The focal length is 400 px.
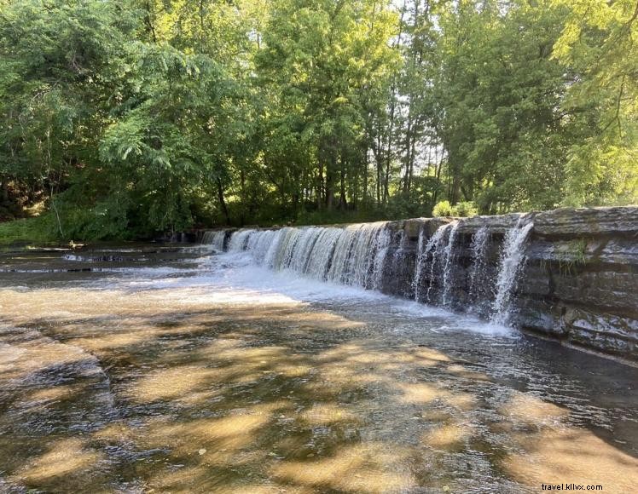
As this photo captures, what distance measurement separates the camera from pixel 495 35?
14.2 meters

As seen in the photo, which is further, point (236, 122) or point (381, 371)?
point (236, 122)

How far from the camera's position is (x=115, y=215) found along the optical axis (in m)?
18.6

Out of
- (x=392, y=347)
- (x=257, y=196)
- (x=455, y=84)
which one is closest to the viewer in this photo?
(x=392, y=347)

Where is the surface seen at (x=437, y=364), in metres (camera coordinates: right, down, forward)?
(1.22, 1.21, 4.09)

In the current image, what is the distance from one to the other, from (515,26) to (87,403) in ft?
53.5

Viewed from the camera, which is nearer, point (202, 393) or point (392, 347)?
point (202, 393)

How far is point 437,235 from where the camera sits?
7.53m

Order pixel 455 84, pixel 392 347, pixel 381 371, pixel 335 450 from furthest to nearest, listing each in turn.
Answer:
pixel 455 84 → pixel 392 347 → pixel 381 371 → pixel 335 450

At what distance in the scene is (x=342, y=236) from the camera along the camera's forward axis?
10344mm

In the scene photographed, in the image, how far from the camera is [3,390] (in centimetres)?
322

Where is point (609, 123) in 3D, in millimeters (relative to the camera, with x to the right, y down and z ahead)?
(5286, -2259, 7238)

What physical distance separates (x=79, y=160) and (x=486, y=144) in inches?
802

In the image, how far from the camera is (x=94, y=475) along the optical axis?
216cm

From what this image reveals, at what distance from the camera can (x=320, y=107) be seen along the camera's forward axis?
18.8 metres

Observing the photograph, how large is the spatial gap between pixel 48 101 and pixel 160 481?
54.1 ft

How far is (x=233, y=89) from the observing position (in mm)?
16000

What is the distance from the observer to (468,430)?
2.72m

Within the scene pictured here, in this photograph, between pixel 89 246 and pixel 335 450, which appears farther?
pixel 89 246

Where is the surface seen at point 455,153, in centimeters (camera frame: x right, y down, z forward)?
(590, -403, 1714)

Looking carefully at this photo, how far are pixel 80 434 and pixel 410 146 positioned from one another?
819 inches

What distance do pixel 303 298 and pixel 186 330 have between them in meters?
3.20

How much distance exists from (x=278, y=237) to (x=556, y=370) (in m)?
10.2
